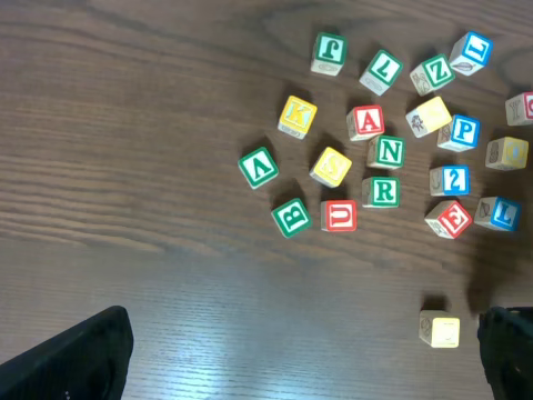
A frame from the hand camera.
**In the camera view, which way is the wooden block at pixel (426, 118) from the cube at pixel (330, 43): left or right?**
right

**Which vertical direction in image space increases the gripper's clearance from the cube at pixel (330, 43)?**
down

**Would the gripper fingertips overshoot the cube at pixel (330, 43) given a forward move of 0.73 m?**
yep

